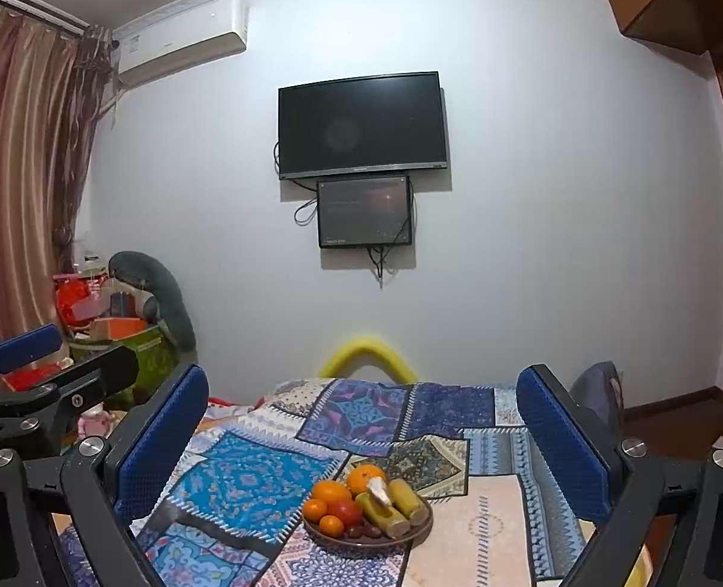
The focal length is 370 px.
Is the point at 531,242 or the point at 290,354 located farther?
the point at 290,354

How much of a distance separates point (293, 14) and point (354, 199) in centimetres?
107.5

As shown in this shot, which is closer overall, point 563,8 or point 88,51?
point 563,8

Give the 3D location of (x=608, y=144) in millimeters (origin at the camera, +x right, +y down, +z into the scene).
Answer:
(1160, -672, 1343)

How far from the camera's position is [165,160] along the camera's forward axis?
1.691 metres

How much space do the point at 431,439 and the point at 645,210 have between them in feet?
5.038

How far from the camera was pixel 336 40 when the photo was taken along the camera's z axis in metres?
1.468

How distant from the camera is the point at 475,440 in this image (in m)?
0.692

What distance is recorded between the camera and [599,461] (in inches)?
2.51

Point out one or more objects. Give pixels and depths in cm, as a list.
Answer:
- red apple (346, 511): 46.2 cm
- patchwork-covered table (246, 486): 55.5 cm
- brown round plate (419, 531): 43.2 cm
- white-fleshed fruit slice (379, 492): 45.8 cm

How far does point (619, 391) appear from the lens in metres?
1.317

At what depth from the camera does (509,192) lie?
146.1 centimetres

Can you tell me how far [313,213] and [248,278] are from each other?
0.439 m

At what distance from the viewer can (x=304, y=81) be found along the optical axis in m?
1.523

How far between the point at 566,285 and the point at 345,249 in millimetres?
1012

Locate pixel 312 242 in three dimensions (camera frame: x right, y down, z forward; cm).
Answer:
(-21.7, -22.8, 163.0)

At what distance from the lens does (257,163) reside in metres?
1.618
